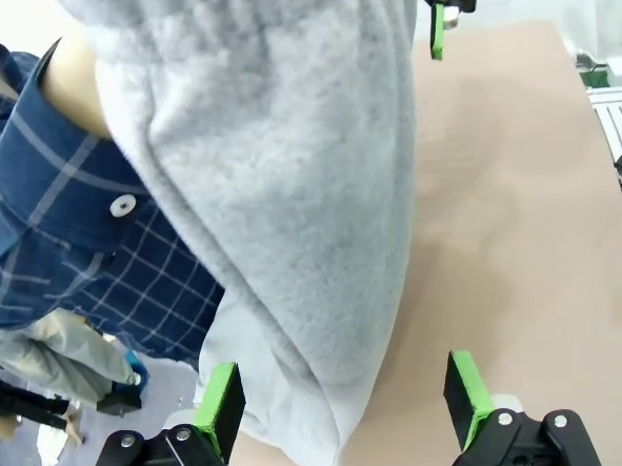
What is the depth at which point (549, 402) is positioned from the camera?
30.2 centimetres

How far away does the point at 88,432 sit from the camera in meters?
1.815

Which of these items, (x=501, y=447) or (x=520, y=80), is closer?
(x=501, y=447)

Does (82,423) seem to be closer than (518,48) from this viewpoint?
No

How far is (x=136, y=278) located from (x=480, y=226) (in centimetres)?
47.6

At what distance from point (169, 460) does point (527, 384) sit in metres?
0.367

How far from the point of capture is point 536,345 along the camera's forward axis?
0.340 m

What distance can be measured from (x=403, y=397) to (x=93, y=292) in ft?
1.411

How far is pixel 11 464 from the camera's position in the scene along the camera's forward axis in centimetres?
205.2

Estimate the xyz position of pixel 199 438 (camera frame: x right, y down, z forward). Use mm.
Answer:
(-30, 55, 88)

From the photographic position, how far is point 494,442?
3.12 inches

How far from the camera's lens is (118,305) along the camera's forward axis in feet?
1.661

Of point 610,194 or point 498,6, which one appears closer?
point 610,194

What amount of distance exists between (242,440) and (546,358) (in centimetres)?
38.6

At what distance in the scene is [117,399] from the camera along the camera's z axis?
172.6cm

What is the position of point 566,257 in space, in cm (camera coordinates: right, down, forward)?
(29.3, 2.6, 36.7)

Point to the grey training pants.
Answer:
[284,196]

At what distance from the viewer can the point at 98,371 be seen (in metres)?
1.710
